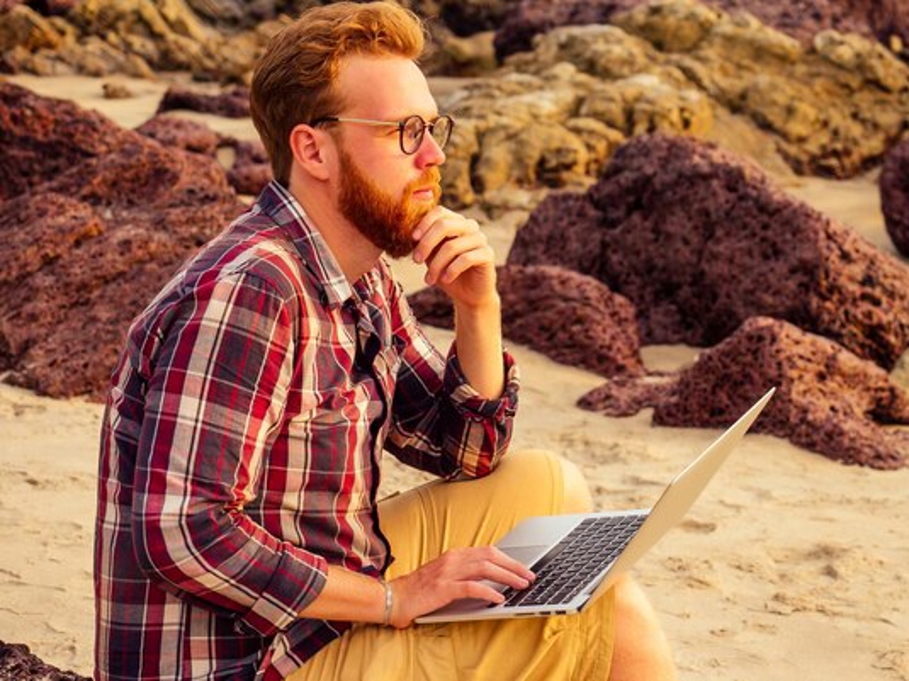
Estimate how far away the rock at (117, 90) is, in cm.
1618.8
